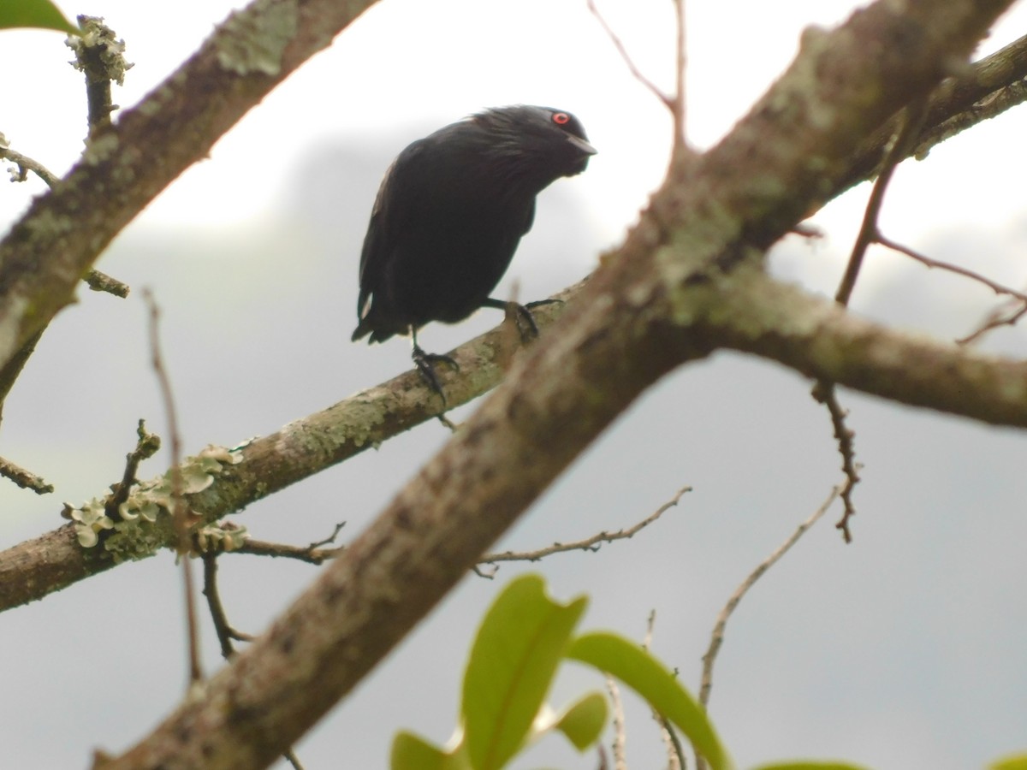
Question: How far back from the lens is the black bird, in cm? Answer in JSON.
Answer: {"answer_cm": 81.6}

